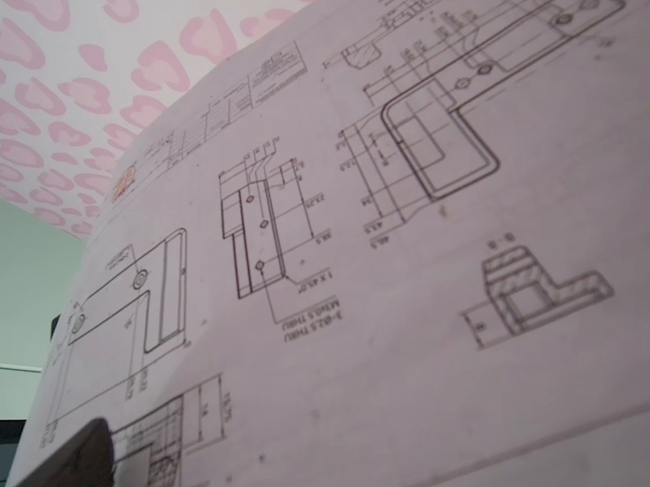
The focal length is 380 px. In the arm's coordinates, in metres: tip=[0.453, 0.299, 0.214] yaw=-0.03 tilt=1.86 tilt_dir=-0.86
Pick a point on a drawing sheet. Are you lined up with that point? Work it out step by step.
Drawing sheet: pixel (449, 314)
Where the gripper would land, going straight down: (290, 438)
Error right in the image ~ -0.011 m (measured parallel to the ground, though from here the point appears right of the landing spot)
Error up in the image ~ -0.025 m (measured parallel to the ground, though from here the point appears above the landing spot)
Image right, in the arm's axes = (cos(yaw), sin(yaw)) = (cos(-0.03), sin(-0.03)) = (1.000, -0.030)
Image up, in the arm's axes = (-sin(yaw), cos(yaw)) = (0.030, 1.000)
Move = error right * image right + error up * image up = -0.011 * (1.000, -0.030) + (-0.025) * (0.030, 1.000) = (-0.012, -0.025) m
New position = tip + move = (0.453, 0.299) + (-0.012, -0.025) = (0.441, 0.274) m
Distance to move = sqrt((-0.012)**2 + (-0.025)**2) = 0.028 m
Lined up (within 0.02 m)? 0.028 >= 0.02, so no
